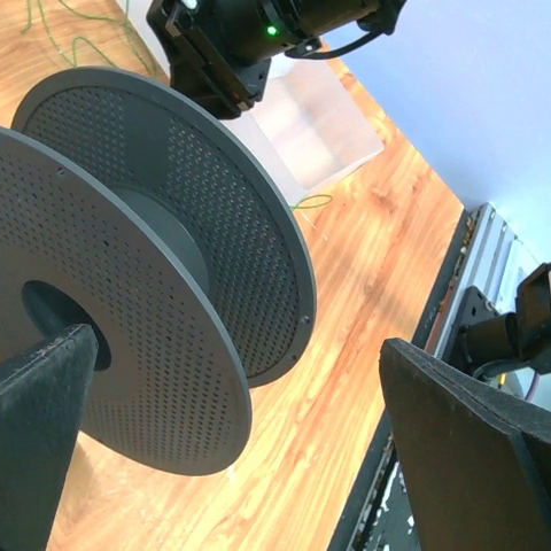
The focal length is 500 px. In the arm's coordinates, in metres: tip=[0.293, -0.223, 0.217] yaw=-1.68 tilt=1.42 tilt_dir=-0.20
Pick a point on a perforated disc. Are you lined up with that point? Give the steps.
Perforated disc: at (48, 261)
Where the gripper would land if lowered straight down: (98, 431)
Offset right in the image ~ -0.051 m
Offset up in the image ~ 0.045 m
Image right, in the arm's axes = (cos(yaw), sin(yaw)) = (cos(-1.68), sin(-1.68)) = (-0.109, -0.994)
Image up, in the arm's axes = (-sin(yaw), cos(yaw)) = (0.994, -0.109)
Move = offset right * image right + offset up * image up = -0.051 * (-0.109, -0.994) + 0.045 * (0.994, -0.109) = (0.050, 0.046) m
Goal = tip + move = (0.293, -0.223) + (0.050, 0.046) = (0.343, -0.177) m
Distance to move = sqrt(0.050**2 + 0.046**2) = 0.068 m
Lined up (within 0.02 m)? 0.068 >= 0.02, so no
